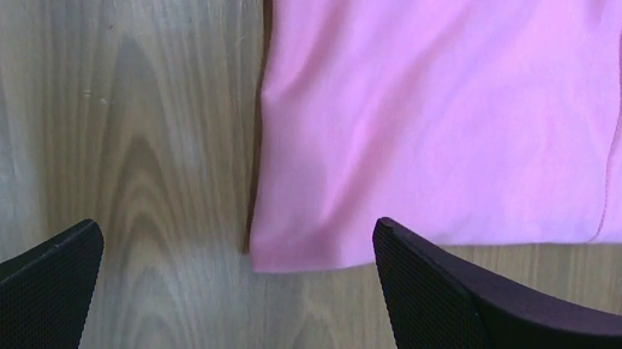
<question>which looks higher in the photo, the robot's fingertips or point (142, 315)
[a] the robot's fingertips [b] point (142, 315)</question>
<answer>[a]</answer>
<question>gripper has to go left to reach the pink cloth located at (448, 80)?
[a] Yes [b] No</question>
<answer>[b]</answer>
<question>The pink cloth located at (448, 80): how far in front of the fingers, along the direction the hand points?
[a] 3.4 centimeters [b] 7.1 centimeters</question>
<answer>[b]</answer>
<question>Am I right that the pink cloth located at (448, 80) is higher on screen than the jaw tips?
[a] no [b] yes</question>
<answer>[b]</answer>
